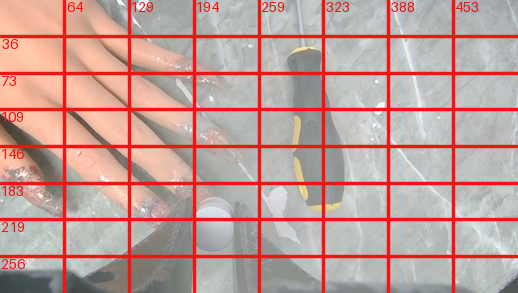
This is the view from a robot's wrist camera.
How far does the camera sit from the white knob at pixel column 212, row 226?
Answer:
12.5 cm
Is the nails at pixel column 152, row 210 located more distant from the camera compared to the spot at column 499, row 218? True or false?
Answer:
False
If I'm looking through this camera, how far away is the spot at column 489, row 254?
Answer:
22.8 cm
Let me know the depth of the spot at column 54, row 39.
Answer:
15.4 cm
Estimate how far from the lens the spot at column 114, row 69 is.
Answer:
16.9 cm
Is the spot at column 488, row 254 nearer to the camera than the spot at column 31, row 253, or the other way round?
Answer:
The spot at column 31, row 253
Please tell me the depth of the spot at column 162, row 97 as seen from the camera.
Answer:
17.6 cm
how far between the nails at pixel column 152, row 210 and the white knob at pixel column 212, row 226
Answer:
4.8 cm
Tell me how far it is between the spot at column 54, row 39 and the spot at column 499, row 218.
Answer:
26.2 cm
